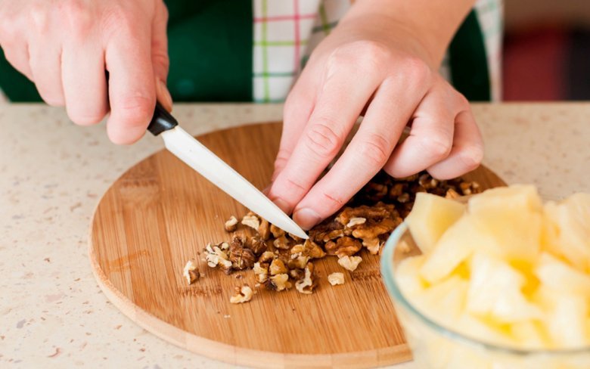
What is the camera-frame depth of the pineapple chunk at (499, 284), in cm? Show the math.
Opposite edges: (466, 308), (539, 309)
Actual span across the view ≈ 2.7 cm
Apparent span = √((539 - 466)² + (309 - 308)²) = 73 px
Focal length ≈ 1070 px
Depth = focal length · actual span / apparent span = 1070 · 2.7 / 73 = 39.6 cm
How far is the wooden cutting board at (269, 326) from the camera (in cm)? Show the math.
Opposite edges: (91, 258), (379, 258)
Actual span across the view ≈ 13.5 cm
Apparent span = 379 - 91 = 288 px
Depth = focal length · actual span / apparent span = 1070 · 13.5 / 288 = 50.2 cm
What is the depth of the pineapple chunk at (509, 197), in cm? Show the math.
Opposite edges: (468, 201), (540, 198)
Actual span across the view ≈ 2.9 cm
Apparent span = √((540 - 468)² + (201 - 198)²) = 72 px
Depth = focal length · actual span / apparent span = 1070 · 2.9 / 72 = 43.1 cm
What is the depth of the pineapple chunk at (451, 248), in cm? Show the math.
Opposite edges: (422, 276), (473, 228)
Actual span across the view ≈ 2.7 cm
Apparent span = √((473 - 422)² + (276 - 228)²) = 70 px
Depth = focal length · actual span / apparent span = 1070 · 2.7 / 70 = 41.3 cm
